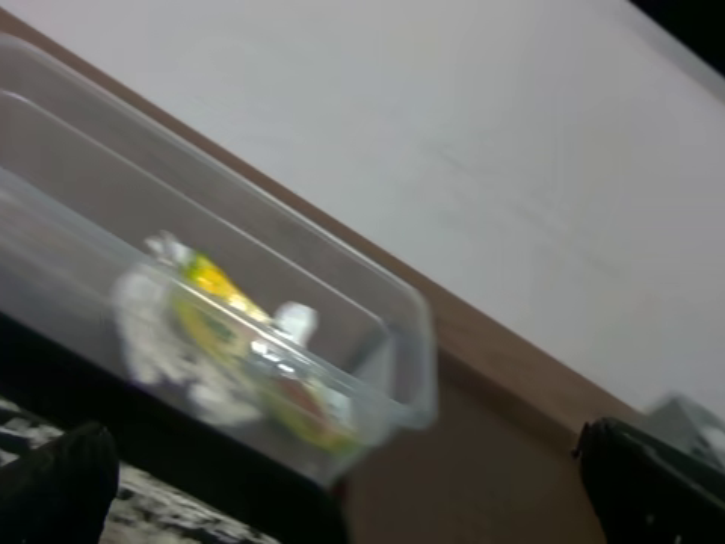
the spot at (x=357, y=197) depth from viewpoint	0.608 metres.
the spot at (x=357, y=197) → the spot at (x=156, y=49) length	0.286 metres.
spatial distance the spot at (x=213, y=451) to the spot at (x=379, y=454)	0.146 metres.
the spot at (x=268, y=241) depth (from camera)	0.337 metres.
